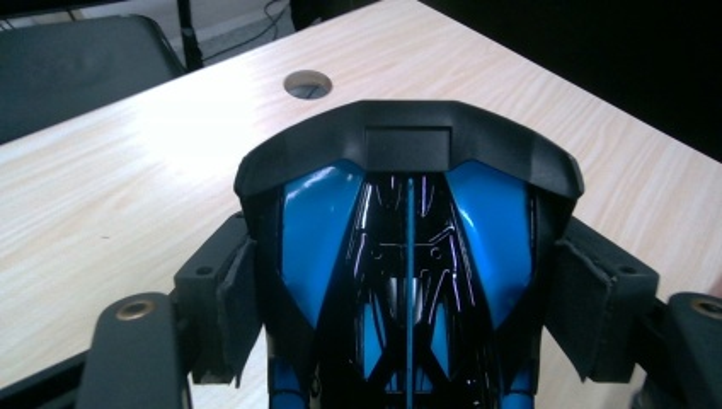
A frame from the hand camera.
Q: How far is the glossy blue-and-black car located at (409, 247) from where the picture was taken? Tell me briefly.
A: Roughly 7.2 cm.
Q: From this vantage point, how far off is point (377, 276)? Answer in a sentence.
A: The depth is 7.3 cm.
Q: how far away is point (14, 307) from the camera in this shot
Tell me briefly.
A: About 22.3 cm from the camera.
Q: From where this photo was taken, how far away is the pale wooden desk located at (128, 186)? Tell me briefly.
A: Looks like 28.2 cm.
Q: closest to cam between point (74, 125) and point (416, 385)? Answer in a sentence.
A: Point (416, 385) is closest.
Q: Verify: point (516, 201) has smaller depth from the camera than point (574, 103).
A: yes
